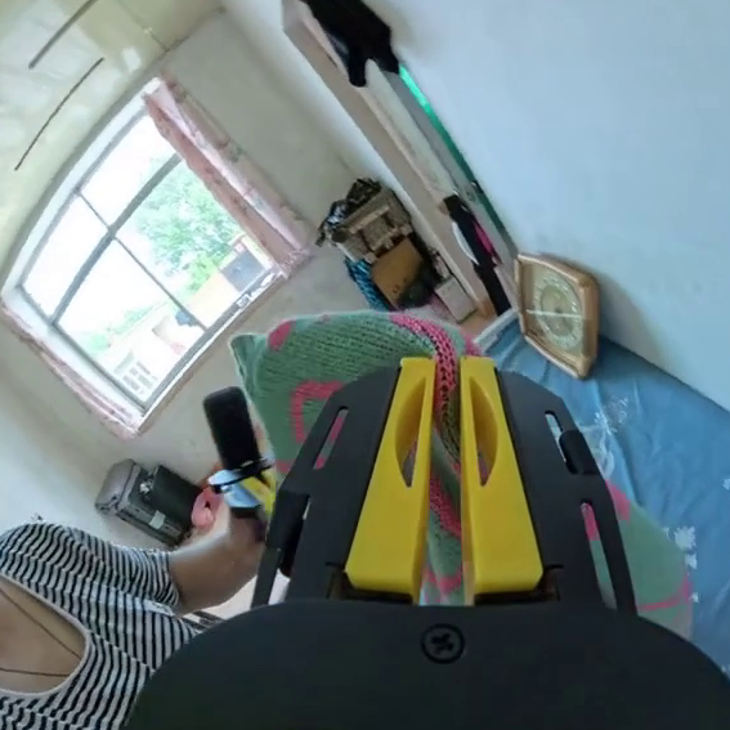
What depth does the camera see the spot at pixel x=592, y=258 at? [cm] 95.1 cm
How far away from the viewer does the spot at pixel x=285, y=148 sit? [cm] 311.0 cm
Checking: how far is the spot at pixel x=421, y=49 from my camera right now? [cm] 88.8 cm
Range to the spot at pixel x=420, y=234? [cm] 292.9 cm
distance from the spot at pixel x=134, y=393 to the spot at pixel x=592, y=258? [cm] 471.3 cm
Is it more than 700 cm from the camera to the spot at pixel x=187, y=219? Nope
